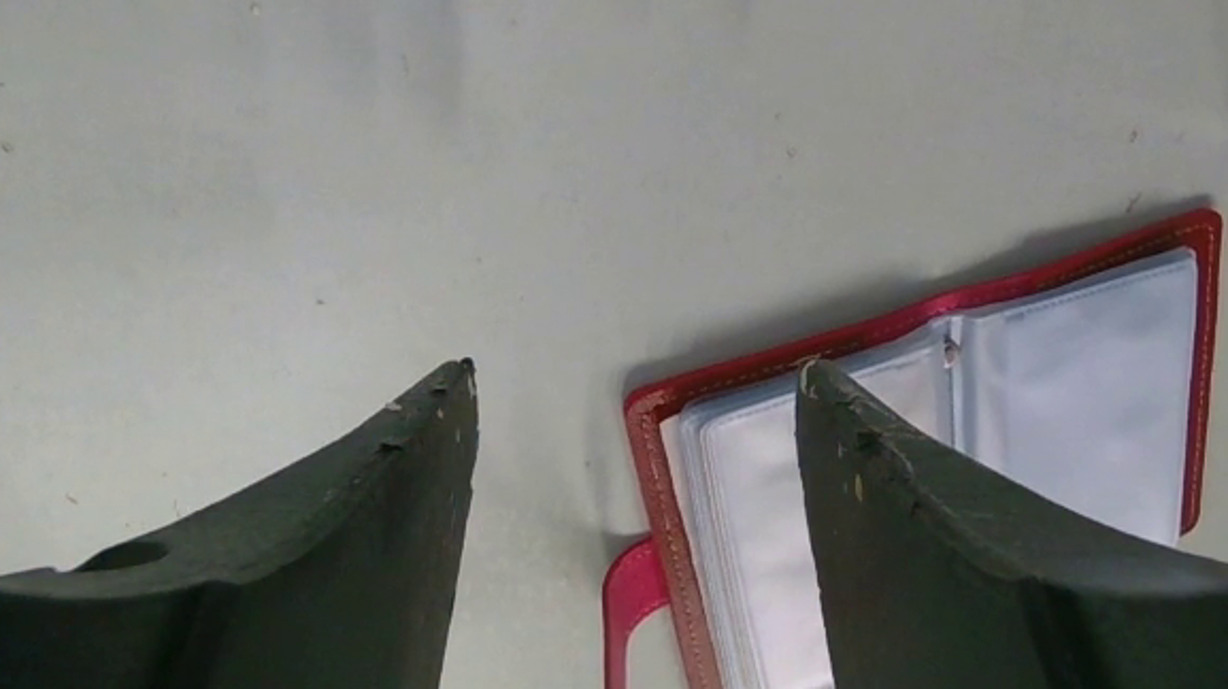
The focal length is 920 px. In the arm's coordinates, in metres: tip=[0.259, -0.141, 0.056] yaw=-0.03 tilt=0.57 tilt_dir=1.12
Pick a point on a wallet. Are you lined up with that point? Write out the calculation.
Wallet: pixel (1046, 364)
Where the gripper would land: (575, 282)
Gap right in the image ≈ 0.115 m
Gap up in the image ≈ -0.032 m
Image right, in the arm's axes = (cos(yaw), sin(yaw)) = (cos(-0.03), sin(-0.03)) = (1.000, -0.030)
Image up, in the arm's axes = (-sin(yaw), cos(yaw)) = (0.030, 1.000)
Move = gap right × image right + gap up × image up = 0.115 × (1.000, -0.030) + (-0.032) × (0.030, 1.000) = (0.114, -0.035) m
New position = tip + move = (0.259, -0.141) + (0.114, -0.035) = (0.373, -0.176) m
Length of the move = √(0.114² + (-0.035)²) = 0.119 m
Lined up (within 0.02 m)? 0.119 ≥ 0.02, so no
